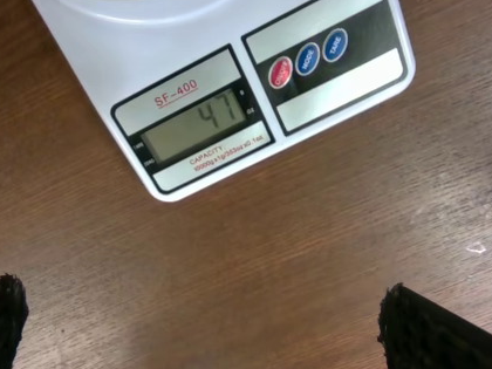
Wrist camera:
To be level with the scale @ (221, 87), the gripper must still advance 11.7 cm.
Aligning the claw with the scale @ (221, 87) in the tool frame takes 0.6 cm to the right and 2.6 cm up.
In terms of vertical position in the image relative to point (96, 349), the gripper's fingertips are further up.
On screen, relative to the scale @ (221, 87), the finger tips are lower.
